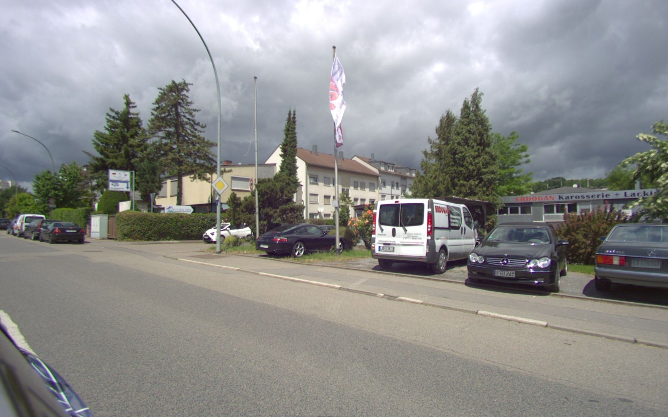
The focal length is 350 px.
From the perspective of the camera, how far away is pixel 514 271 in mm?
6795

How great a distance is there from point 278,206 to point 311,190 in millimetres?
31907

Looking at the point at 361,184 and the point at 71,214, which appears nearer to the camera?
the point at 71,214

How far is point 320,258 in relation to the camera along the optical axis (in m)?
12.3

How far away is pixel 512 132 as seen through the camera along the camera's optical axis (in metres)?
38.8

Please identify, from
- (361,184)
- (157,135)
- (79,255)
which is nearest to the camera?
(79,255)

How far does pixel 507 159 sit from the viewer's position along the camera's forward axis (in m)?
39.6

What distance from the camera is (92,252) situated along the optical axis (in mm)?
16306

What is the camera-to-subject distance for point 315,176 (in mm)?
49350

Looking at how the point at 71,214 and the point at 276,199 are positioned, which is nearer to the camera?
the point at 276,199

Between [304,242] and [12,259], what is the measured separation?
1052 centimetres

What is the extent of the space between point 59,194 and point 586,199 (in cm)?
4955

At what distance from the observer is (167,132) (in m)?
27.4

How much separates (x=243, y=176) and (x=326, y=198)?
18012 mm

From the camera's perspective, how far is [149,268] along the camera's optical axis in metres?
10.7

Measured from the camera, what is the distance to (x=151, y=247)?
1976cm

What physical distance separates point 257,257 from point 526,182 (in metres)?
36.5

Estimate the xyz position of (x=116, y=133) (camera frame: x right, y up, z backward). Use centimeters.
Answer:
(-1802, 611, -2946)

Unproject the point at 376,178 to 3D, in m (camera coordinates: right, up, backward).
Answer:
(8.37, 4.85, -60.79)

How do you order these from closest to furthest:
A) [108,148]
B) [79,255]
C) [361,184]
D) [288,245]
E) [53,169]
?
[288,245], [79,255], [108,148], [53,169], [361,184]

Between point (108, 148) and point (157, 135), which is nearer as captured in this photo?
point (157, 135)

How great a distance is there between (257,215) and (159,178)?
1279 centimetres

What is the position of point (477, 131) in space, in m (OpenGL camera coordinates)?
(12.07, 6.01, -28.26)
